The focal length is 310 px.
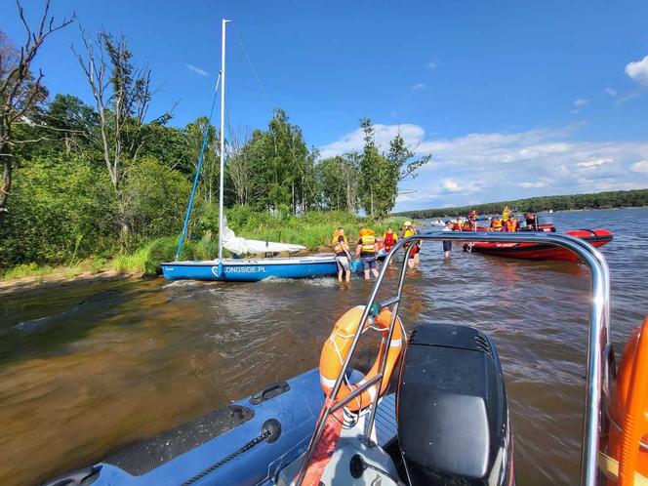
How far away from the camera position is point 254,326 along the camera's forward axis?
19.6 ft

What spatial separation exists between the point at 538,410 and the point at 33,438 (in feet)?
16.2

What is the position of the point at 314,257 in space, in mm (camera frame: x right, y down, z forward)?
(-305, 466, 10242)

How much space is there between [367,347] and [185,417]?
2517 millimetres

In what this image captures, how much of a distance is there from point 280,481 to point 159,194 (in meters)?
14.9

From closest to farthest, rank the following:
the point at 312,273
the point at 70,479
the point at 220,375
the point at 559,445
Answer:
the point at 70,479 < the point at 559,445 < the point at 220,375 < the point at 312,273

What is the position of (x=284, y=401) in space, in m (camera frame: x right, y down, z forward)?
(-0.32, 1.28, 2.51)

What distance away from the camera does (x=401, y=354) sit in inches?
89.4

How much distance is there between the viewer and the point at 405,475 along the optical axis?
1768 mm

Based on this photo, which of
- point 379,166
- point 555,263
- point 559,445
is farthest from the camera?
point 379,166

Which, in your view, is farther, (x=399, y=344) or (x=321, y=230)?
(x=321, y=230)

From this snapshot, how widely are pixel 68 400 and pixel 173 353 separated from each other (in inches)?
53.7

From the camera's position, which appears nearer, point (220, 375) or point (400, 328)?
point (400, 328)

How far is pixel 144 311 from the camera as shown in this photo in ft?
23.4

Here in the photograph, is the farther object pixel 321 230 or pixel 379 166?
pixel 379 166

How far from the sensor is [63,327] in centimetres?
626

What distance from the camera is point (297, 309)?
687 cm

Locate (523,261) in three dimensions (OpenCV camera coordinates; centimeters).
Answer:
(798, 72, 1245)

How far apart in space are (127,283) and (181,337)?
6.12 metres

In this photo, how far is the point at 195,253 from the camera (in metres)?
12.8

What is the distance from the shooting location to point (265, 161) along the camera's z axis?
111ft

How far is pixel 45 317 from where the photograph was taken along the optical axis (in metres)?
6.85

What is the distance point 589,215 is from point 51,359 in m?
90.7
